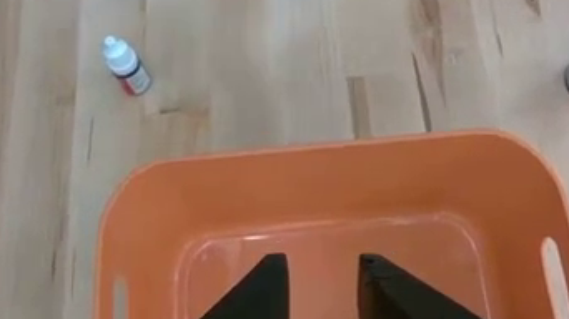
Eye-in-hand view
**The orange tray at [445, 201]: which way does the white-capped bottle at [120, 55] have to move to get there, right or left?**
right

**is the orange tray at [445, 201] down or up from the white-capped bottle in the frame**
down

